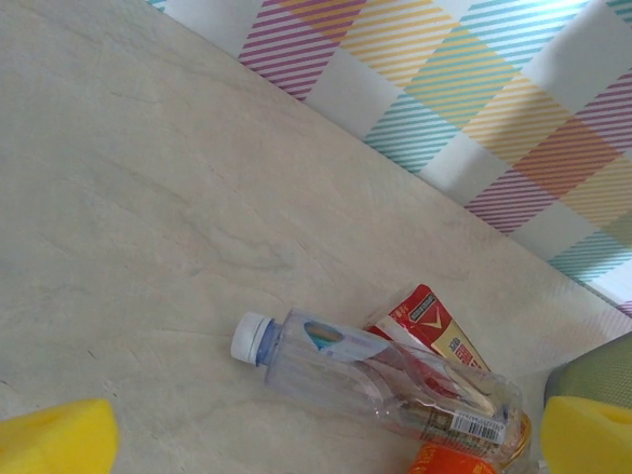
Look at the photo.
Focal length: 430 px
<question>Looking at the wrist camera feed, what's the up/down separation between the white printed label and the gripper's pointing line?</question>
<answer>Down: 11.9 centimeters.</answer>
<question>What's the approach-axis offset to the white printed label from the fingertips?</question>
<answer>10.7 centimeters.</answer>
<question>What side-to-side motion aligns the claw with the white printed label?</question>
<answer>Right: 8.9 centimeters.</answer>
